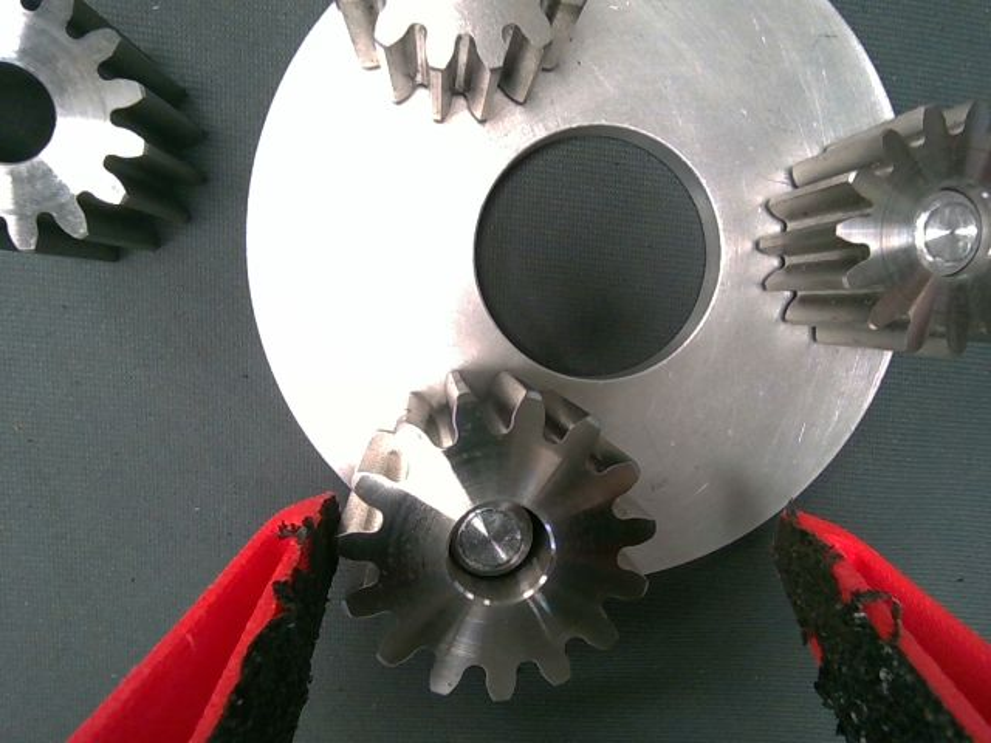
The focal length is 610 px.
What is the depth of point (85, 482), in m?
0.126
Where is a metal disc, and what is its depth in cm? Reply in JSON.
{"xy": [356, 310], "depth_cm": 11.9}
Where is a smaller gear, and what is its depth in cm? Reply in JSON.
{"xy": [70, 132], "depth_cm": 9.3}
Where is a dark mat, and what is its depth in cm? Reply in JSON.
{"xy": [140, 465], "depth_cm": 12.7}
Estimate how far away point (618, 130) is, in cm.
12.4
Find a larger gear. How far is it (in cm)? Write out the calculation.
Position in the image: (496, 554)
Edges: (432, 651), (570, 405)
Span in pixels = sqrt((570 - 432)**2 + (651 - 405)**2) = 282 px
True span ~ 4.5 cm
Distance from the camera = focal length * true span / span in pixels = 610 * 4.5 / 282 = 9.7 cm
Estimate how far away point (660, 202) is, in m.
0.132
